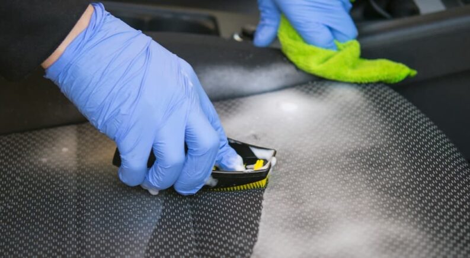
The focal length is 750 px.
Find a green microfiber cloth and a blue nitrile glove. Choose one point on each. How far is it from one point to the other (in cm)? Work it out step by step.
Green microfiber cloth: pixel (339, 60), depth ≈ 73.9 cm
Blue nitrile glove: pixel (143, 105), depth ≈ 62.0 cm
Gap across the image ≈ 18.5 cm
Depth gap = 73.9 - 62.0 = 11.9 cm
Distance = √(gap across the image² + depth gap²) = √(18.5² + 11.9²) = 22.0 cm
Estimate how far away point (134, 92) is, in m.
0.620
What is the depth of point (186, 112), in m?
0.628
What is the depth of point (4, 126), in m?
0.717
